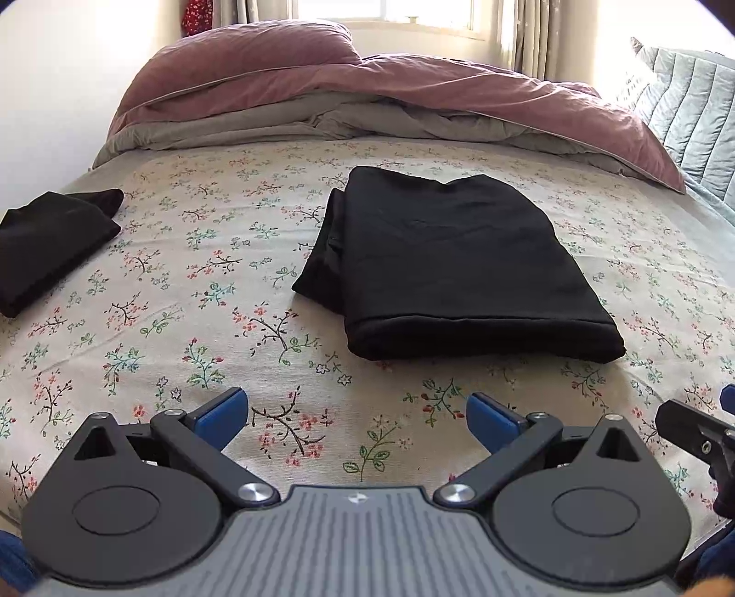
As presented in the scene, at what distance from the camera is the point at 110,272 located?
0.329 meters

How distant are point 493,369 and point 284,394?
150 mm

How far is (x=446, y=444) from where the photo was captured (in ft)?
0.643

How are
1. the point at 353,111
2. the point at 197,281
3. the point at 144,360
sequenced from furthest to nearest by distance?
the point at 353,111 → the point at 197,281 → the point at 144,360

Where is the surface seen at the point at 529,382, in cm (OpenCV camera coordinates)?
(12.7, 4.9, 22.6)

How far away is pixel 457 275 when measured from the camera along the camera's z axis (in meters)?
0.266

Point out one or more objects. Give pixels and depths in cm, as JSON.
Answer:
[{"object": "folded black pants", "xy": [454, 266], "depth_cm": 27.6}, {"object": "floral bedsheet", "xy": [193, 294], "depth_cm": 29.9}]

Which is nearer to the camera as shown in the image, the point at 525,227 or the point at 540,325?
the point at 540,325

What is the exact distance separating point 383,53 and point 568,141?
193.5 cm

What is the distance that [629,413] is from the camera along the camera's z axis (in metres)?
0.195

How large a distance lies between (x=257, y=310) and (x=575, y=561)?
27.8 centimetres

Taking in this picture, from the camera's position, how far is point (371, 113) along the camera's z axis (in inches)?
26.30

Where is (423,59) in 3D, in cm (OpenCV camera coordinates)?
(16.6, -63.9, 66.9)

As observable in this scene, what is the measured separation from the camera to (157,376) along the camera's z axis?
9.01 inches

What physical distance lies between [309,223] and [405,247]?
15.2 cm

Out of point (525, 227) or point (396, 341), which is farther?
point (525, 227)

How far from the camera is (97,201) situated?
0.421 metres

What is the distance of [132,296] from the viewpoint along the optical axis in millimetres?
300
